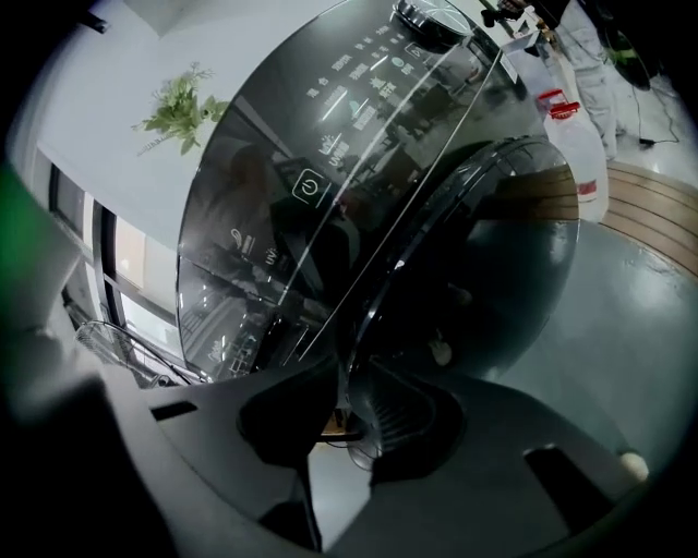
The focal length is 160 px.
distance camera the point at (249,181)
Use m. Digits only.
0.078
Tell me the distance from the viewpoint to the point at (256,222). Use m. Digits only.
0.090
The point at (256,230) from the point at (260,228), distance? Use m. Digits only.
0.003
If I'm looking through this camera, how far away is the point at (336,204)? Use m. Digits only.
0.093
